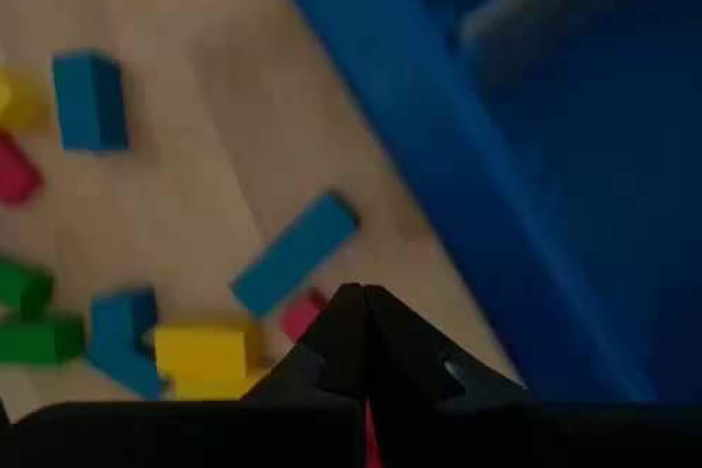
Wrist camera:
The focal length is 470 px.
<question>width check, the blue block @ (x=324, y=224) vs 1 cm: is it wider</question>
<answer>Yep.</answer>
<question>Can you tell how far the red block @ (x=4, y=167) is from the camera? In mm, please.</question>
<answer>Around 319 mm.</answer>
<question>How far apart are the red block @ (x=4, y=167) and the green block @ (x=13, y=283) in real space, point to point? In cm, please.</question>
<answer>Around 8.1 cm.</answer>
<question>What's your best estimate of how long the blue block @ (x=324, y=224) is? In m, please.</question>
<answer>Around 0.088 m.</answer>
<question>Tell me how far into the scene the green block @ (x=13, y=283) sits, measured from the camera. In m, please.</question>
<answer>Around 0.310 m.</answer>
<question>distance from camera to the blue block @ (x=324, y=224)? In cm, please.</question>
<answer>Around 28.1 cm.</answer>
